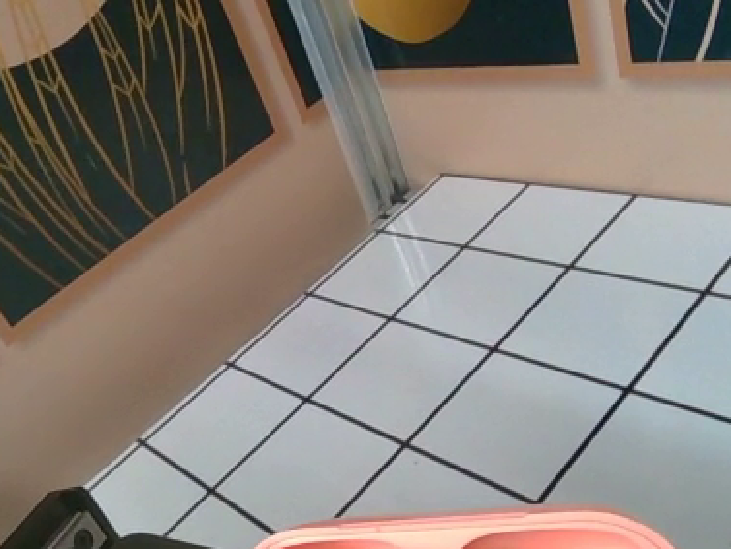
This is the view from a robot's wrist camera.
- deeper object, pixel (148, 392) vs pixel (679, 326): Pixel (148, 392).
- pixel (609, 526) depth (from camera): 9.3 cm.
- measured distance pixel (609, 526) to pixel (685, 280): 50.0 cm.
